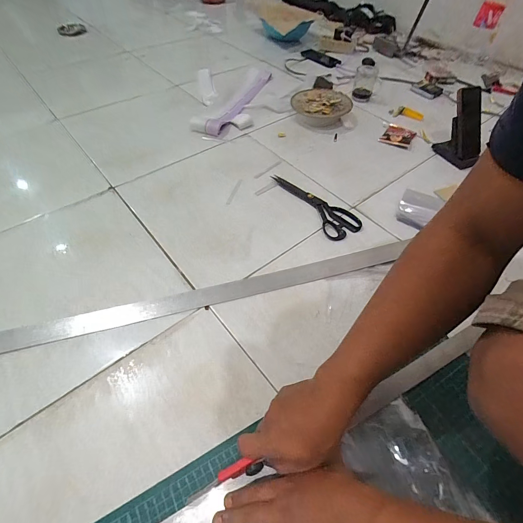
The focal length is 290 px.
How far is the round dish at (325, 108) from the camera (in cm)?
91.1
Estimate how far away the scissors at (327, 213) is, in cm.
67.4
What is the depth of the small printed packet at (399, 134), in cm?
85.4
